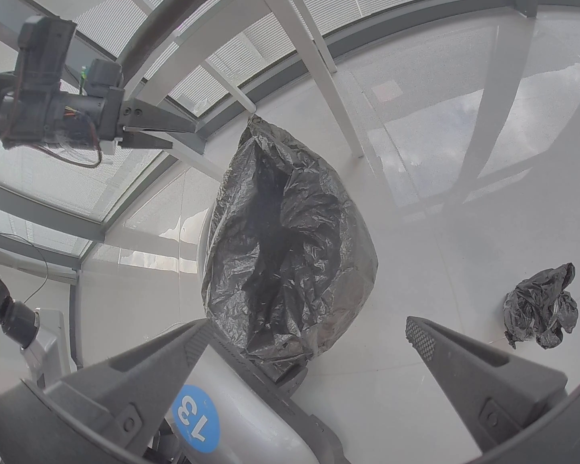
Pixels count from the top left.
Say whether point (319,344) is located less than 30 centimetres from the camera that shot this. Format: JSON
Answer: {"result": true}
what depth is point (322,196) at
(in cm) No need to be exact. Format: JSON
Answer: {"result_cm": 19}
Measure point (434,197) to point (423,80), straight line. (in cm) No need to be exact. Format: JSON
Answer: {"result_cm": 33}
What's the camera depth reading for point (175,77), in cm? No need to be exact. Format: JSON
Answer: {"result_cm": 24}
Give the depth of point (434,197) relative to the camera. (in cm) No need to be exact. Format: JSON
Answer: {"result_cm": 33}
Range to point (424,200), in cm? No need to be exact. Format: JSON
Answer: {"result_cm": 34}
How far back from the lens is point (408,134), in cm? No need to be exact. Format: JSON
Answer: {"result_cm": 38}
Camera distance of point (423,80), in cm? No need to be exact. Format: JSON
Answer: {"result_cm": 38}
